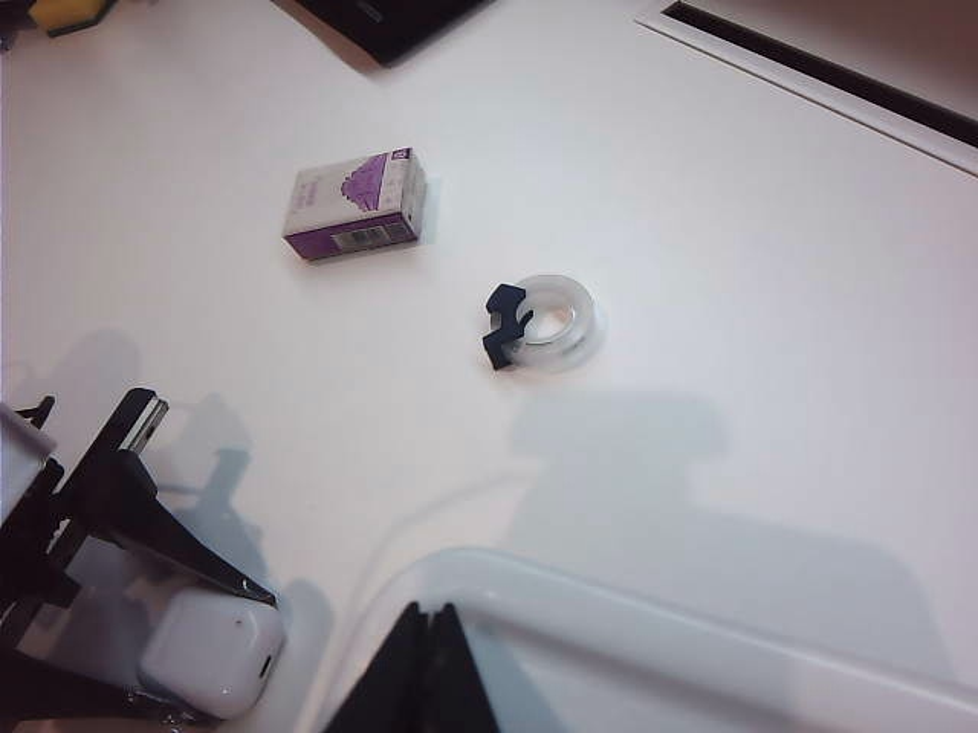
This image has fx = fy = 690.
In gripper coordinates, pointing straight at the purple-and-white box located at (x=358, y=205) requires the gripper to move down.
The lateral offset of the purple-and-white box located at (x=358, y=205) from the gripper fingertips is 7.6cm left.
